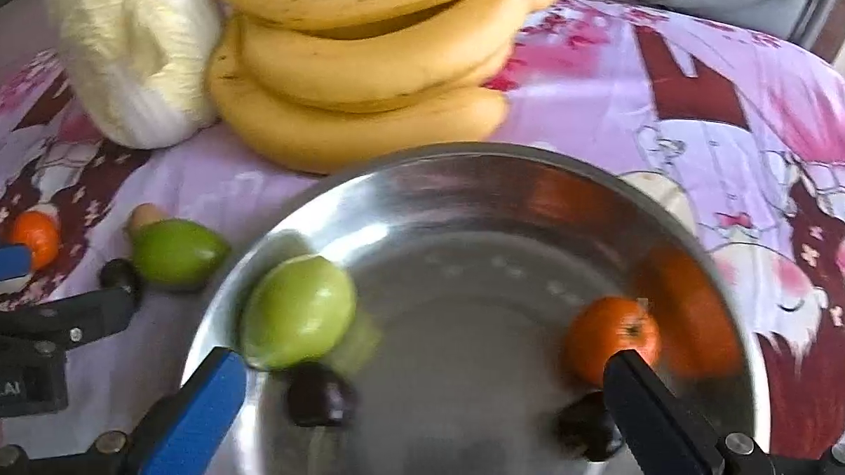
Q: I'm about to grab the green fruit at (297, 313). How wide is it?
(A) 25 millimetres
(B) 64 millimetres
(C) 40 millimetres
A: C
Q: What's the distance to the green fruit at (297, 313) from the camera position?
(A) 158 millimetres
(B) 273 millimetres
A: A
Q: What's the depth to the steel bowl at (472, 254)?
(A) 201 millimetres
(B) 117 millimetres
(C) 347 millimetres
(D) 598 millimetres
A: A
